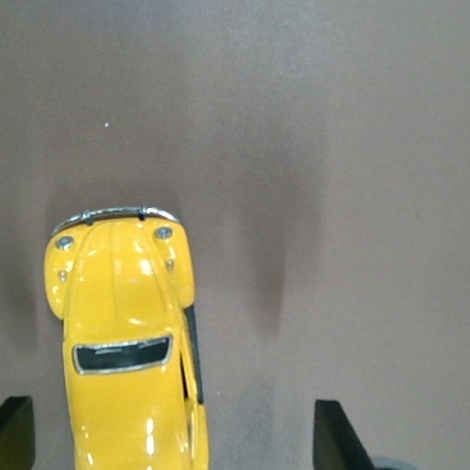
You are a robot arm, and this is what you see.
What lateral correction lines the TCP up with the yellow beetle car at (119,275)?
16 mm to the left
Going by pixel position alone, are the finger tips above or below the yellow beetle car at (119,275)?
below
